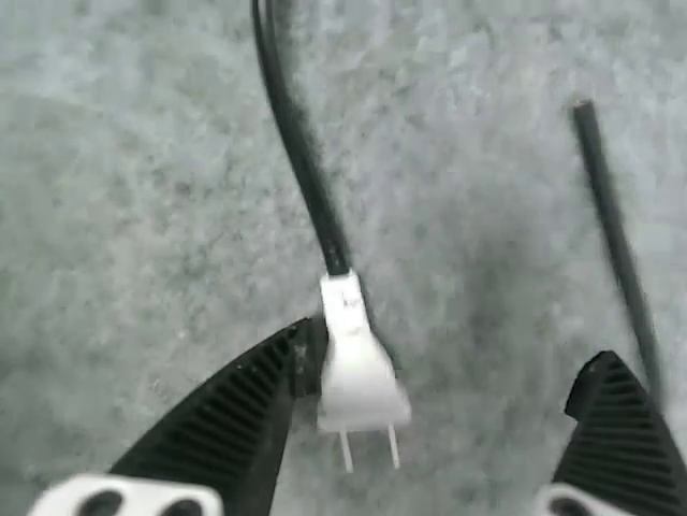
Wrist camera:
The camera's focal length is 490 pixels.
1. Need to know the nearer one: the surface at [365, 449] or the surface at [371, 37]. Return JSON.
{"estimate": "surface at [371, 37]"}
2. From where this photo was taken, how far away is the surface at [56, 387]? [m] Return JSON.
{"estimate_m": 0.134}
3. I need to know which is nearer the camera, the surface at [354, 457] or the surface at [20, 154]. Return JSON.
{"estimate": "surface at [20, 154]"}
